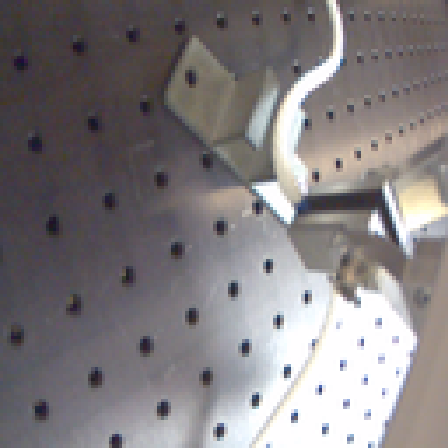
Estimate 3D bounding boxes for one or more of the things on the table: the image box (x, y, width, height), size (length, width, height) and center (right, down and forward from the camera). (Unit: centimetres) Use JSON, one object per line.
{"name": "metal angle bracket", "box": [164, 38, 130, 182], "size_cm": [8.4, 3.1, 2.9], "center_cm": [1.5, -3.3, 17.1]}

